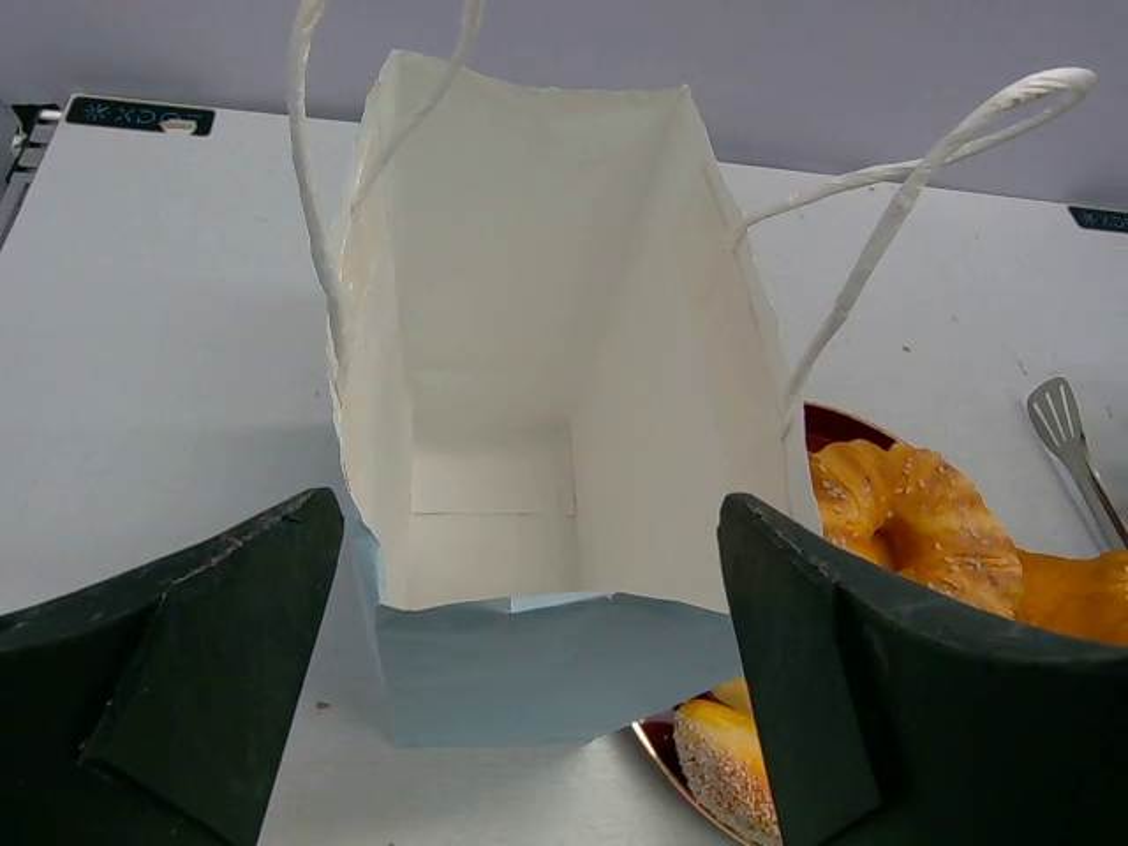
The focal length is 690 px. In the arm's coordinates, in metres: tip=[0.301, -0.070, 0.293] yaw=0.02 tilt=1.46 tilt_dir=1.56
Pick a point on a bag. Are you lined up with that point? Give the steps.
Bag: pixel (557, 371)
Going straight down, the gripper lands at: (443, 728)
Offset right in the image ≈ 0.048 m
Offset up in the image ≈ 0.191 m
Image right, in the arm's axes = (cos(yaw), sin(yaw)) = (cos(0.02), sin(0.02)) = (1.000, 0.020)
Image up, in the arm's axes = (-sin(yaw), cos(yaw)) = (-0.020, 1.000)
Move = offset right × image right + offset up × image up = 0.048 × (1.000, 0.020) + 0.191 × (-0.020, 1.000) = (0.044, 0.192) m
New position = tip + move = (0.301, -0.070) + (0.044, 0.192) = (0.345, 0.122) m
Distance to move = √(0.044² + 0.192²) = 0.197 m
Lined up (within 0.02 m)? 0.197 ≥ 0.02, so no
